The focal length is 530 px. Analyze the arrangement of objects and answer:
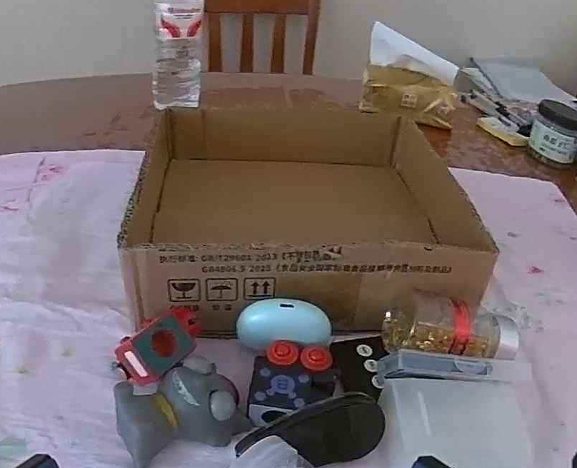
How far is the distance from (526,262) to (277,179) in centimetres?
25.6

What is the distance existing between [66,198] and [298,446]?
1.123 feet

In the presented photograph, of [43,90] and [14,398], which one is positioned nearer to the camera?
[14,398]

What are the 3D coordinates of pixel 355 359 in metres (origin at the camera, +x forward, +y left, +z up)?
(0.346, -0.045, -0.082)

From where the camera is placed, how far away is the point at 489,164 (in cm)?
65.2

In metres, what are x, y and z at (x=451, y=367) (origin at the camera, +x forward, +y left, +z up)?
(0.292, -0.096, -0.074)

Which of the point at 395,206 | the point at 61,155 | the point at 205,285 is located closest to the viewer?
the point at 205,285

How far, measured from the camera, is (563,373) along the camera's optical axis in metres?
0.364

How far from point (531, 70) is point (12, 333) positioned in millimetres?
1587

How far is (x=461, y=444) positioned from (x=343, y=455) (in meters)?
0.068

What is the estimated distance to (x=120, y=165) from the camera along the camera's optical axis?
543 millimetres

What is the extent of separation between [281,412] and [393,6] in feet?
4.551

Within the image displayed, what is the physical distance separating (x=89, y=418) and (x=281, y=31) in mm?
1268

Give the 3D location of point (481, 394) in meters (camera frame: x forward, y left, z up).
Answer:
(0.289, -0.116, -0.090)

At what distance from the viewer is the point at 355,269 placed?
1.112ft

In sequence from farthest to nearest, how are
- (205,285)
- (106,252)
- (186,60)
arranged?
(186,60), (106,252), (205,285)

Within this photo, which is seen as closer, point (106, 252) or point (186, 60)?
point (106, 252)

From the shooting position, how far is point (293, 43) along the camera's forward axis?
1398mm

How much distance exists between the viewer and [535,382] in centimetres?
35.4

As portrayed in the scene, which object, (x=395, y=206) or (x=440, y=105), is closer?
(x=395, y=206)

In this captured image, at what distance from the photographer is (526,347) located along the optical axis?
383mm

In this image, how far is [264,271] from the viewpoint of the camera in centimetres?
33.1

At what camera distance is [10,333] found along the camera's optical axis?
0.340 metres
